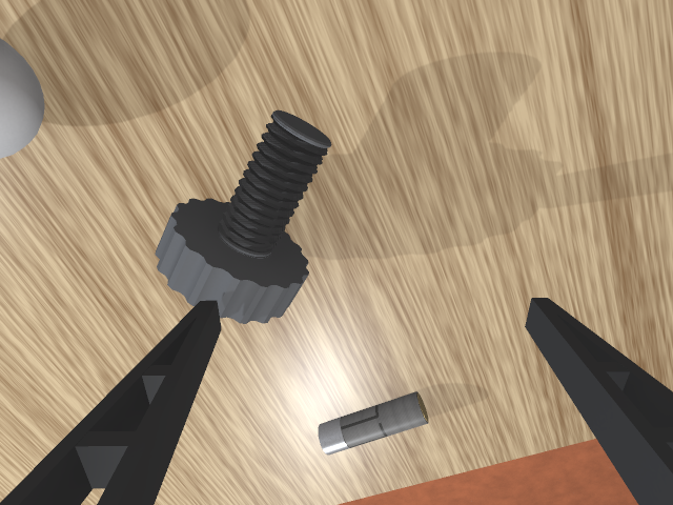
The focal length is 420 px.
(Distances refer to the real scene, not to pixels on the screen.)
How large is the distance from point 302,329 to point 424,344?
0.176ft

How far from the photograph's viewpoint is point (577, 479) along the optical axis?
1602mm

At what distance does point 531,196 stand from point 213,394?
163 millimetres

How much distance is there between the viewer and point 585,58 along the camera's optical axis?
0.446ft

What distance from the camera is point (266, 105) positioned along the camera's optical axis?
0.145 metres

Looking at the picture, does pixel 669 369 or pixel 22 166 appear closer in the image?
pixel 22 166

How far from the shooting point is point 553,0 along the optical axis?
0.129m

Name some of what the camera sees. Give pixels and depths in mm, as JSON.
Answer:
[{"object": "bolt", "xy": [247, 230], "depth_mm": 131}, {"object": "battery", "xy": [372, 423], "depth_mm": 190}]

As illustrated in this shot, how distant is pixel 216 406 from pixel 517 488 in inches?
71.60

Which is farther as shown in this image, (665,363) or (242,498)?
(242,498)

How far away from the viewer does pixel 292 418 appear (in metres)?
0.207

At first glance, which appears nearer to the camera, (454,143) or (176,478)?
(454,143)

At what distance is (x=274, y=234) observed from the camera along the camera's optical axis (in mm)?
133

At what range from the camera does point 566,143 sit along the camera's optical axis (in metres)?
0.148

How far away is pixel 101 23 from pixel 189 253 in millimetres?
82

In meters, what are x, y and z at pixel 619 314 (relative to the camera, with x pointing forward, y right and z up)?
(0.177, 0.118, -0.026)

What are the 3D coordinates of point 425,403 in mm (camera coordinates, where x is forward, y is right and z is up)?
(201, 42, -71)

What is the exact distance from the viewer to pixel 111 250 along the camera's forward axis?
0.170m
